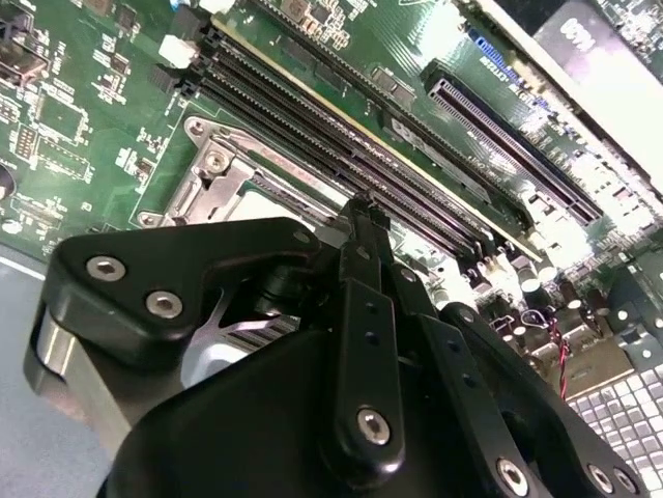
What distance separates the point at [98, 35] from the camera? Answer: ~13.8 centimetres.
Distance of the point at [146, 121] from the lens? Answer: ~15.7 centimetres.
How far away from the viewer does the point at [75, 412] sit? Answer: ~7.8 centimetres.
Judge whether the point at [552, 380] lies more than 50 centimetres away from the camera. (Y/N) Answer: N.
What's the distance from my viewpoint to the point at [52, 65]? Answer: ~14.5 centimetres.
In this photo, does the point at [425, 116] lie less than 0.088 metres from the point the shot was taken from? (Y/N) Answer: N.
